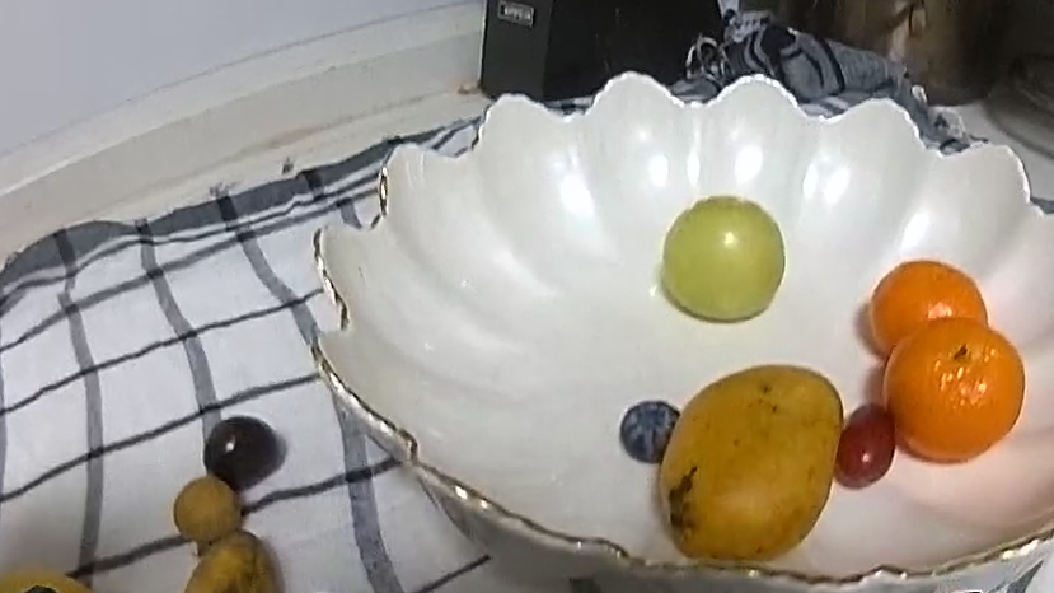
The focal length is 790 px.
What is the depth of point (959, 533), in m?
0.22
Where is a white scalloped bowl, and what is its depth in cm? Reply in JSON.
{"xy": [504, 316], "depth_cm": 30.5}
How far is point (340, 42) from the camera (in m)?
0.48
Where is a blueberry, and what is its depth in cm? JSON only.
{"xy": [645, 430], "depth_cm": 24.7}
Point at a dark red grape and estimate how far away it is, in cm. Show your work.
Pixel: (863, 453)
Endpoints: (853, 487), (880, 406)
Apparent span = sqrt((880 - 853)**2 + (487 - 406)**2) = 85 px
Real span ~ 2.7 cm
Depth = focal length * real span / apparent span = 790 * 2.7 / 85 = 25.1 cm
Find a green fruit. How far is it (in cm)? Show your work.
Pixel: (722, 252)
Endpoints: (722, 197), (722, 321)
Apparent span = 321 - 197 = 124 px
Real span ~ 4.8 cm
Depth = focal length * real span / apparent span = 790 * 4.8 / 124 = 30.6 cm
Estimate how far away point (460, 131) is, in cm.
44.2
